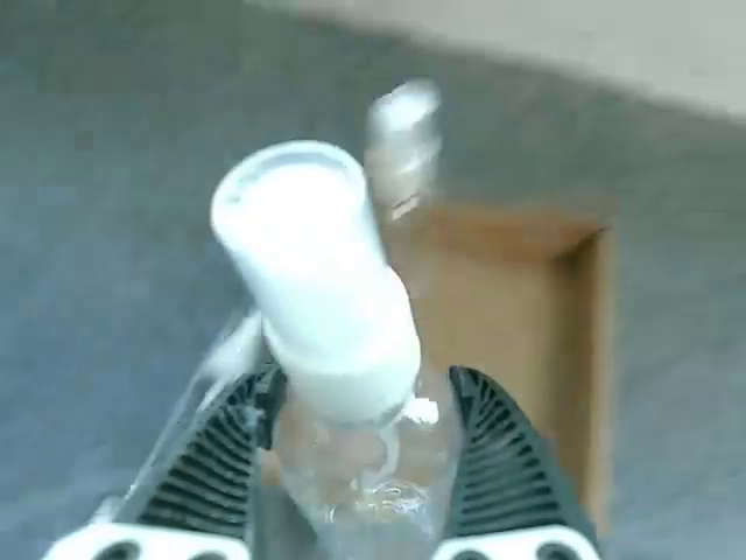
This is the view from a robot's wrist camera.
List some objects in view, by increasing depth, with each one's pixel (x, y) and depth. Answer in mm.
- clear plastic bottle: [405, 140], 197 mm
- cardboard box: [522, 300], 307 mm

